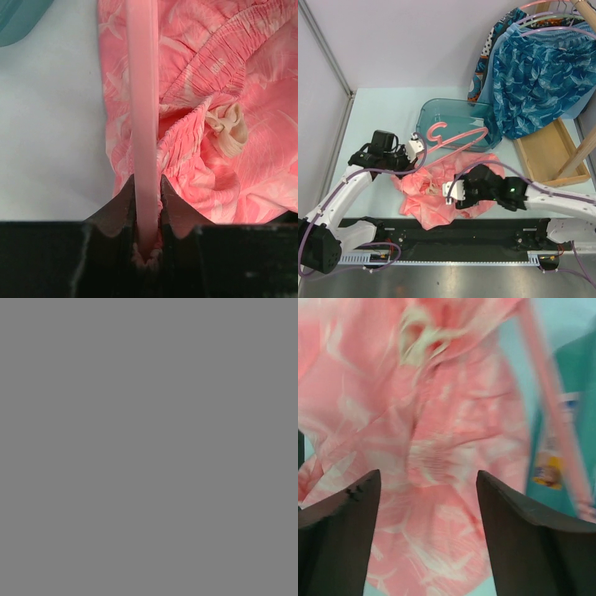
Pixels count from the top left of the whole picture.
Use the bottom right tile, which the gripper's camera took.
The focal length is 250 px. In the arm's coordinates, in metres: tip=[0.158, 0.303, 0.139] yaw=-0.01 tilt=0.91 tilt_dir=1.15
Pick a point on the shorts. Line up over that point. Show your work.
Shorts: pixel (434, 454)
Going straight down, the gripper lands at: (387, 459)
Error right in the image ~ 0.049 m
Error up in the image ~ 0.002 m
Image right, in the arm's axes = (cos(yaw), sin(yaw)) = (cos(-0.01), sin(-0.01)) = (1.000, -0.010)
Image up, in the arm's axes = (-sin(yaw), cos(yaw)) = (0.010, 1.000)
Move = error right * image right + error up * image up = 0.049 * (1.000, -0.010) + 0.002 * (0.010, 1.000) = (0.049, 0.002) m
New position = tip + move = (0.158, 0.303) + (0.049, 0.002) = (0.207, 0.305) m
Distance to move = sqrt(0.049**2 + 0.002**2) = 0.049 m
Lined up to begin with (within 0.02 m)? 0.049 >= 0.02, so no
